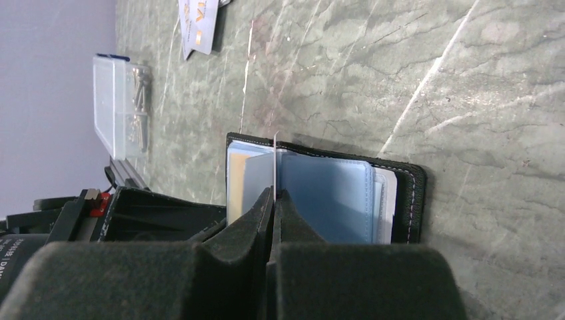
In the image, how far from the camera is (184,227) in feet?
0.659

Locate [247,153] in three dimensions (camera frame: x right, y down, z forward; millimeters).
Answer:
(-25, -3, 184)

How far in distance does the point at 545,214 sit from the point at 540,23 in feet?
0.189

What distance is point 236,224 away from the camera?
0.095 meters

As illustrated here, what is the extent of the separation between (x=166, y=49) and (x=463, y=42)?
12.92 inches

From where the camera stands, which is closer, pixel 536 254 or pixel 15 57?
pixel 536 254

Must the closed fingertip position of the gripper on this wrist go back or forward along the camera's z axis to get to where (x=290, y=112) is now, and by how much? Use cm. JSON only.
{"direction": "forward", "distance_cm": 2.6}

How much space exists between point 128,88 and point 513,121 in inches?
16.29

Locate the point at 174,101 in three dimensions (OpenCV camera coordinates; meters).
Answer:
(-0.129, -0.065, 0.329)

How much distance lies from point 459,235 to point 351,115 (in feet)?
0.224

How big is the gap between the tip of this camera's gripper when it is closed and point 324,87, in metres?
0.062

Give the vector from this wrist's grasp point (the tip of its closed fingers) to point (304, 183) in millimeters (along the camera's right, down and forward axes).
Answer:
(15, -5, 6)

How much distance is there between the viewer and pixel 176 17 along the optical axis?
31.1 cm

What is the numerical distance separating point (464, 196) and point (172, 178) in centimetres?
31.8

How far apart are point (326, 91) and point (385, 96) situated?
0.117 ft

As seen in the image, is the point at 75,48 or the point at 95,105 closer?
the point at 95,105

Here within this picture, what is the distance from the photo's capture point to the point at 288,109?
6.92 inches

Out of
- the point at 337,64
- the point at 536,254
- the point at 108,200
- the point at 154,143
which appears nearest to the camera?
the point at 536,254

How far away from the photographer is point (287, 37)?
17.4 centimetres

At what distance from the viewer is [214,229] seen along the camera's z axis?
8.10 inches

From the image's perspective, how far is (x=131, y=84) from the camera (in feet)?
1.257

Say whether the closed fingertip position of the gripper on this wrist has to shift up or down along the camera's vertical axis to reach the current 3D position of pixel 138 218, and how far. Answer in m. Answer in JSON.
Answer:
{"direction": "down", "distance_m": 0.021}

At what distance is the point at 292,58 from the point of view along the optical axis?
171 mm

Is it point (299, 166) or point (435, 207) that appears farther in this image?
point (299, 166)

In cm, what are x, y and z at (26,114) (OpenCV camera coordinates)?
(-49.9, -8.5, 54.6)

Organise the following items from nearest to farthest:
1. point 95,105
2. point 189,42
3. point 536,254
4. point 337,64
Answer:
point 536,254 < point 337,64 < point 189,42 < point 95,105

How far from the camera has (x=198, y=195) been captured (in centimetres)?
29.0
